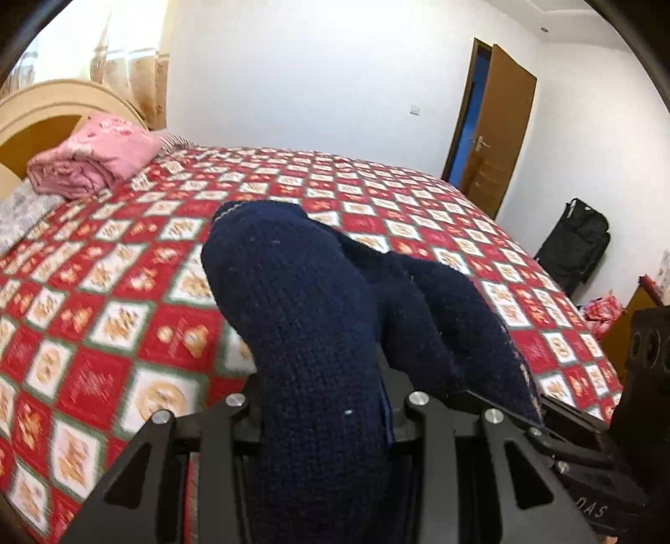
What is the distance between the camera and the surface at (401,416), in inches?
3in
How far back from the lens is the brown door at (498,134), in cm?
168cm
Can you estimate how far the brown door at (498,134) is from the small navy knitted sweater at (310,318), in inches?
105in
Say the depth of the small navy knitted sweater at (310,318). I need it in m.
0.09m
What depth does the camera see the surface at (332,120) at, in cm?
175cm
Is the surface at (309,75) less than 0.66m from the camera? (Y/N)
N
